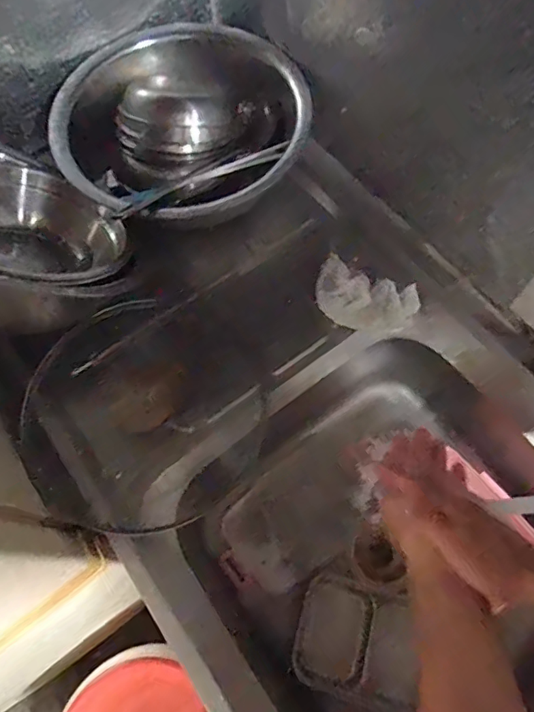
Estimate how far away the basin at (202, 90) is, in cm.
69.2
